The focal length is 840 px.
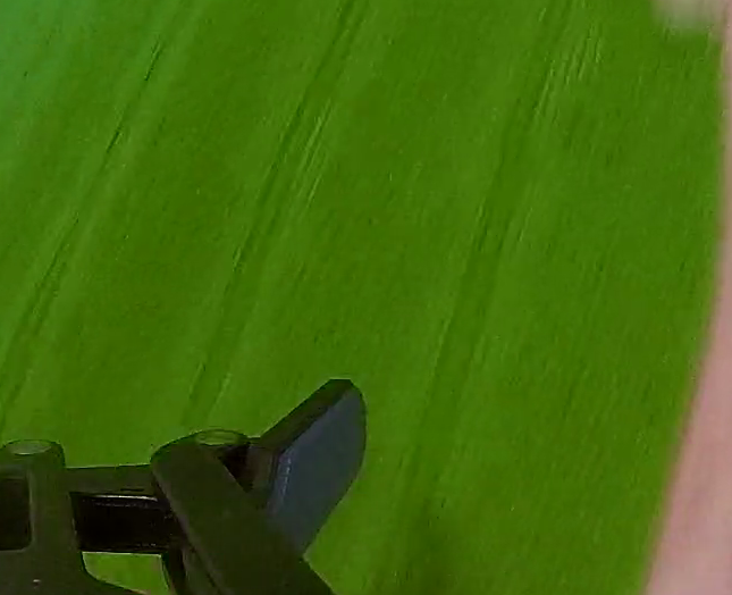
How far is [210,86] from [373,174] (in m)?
0.074

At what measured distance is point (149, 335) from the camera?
0.884 feet

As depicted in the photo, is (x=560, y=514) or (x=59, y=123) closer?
(x=560, y=514)

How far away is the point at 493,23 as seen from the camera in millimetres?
264

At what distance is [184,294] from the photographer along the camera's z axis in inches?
10.62

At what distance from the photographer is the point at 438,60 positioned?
0.265m

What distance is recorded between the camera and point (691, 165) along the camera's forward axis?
0.757 ft

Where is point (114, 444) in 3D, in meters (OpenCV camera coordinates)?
(-0.083, 0.048, 0.262)

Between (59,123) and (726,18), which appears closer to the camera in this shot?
(726,18)

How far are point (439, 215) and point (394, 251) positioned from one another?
0.017 m

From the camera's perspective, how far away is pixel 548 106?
0.816 ft

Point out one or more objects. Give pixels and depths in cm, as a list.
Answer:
- vest (297, 114): 27.6 cm

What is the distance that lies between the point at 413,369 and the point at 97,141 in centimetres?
14.8

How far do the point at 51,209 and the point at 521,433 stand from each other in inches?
7.27

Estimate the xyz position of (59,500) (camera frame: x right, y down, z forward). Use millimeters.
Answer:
(-34, 22, 85)

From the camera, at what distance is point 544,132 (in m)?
0.247

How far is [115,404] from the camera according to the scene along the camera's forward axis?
0.266 metres
